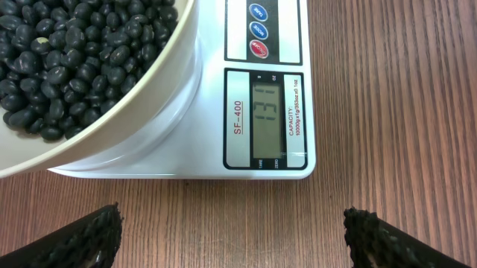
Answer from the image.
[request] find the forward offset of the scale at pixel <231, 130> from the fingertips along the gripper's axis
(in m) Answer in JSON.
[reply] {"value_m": 0.07}
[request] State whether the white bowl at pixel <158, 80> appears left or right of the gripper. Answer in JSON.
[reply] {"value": "left"}
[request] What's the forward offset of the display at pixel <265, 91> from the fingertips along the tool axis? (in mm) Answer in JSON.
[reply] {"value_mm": 90}
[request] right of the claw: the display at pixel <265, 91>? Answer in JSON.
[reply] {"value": true}
